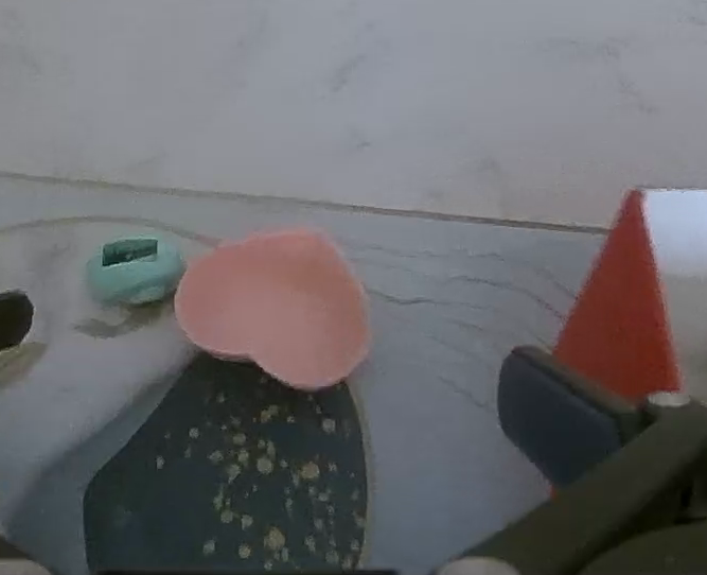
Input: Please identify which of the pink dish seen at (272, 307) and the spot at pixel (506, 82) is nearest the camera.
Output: the pink dish seen at (272, 307)
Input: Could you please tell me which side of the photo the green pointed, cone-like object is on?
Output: It's red, and on the right.
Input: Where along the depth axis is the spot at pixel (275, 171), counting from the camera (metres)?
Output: 0.336 m
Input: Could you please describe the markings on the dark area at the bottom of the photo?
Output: Gold-coloured speckles.
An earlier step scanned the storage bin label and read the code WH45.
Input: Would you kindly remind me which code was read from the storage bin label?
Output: WH45
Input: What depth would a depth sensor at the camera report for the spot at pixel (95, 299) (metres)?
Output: 0.288 m
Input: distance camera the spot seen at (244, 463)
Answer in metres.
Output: 0.263 m
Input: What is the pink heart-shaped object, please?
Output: A shallow dish.
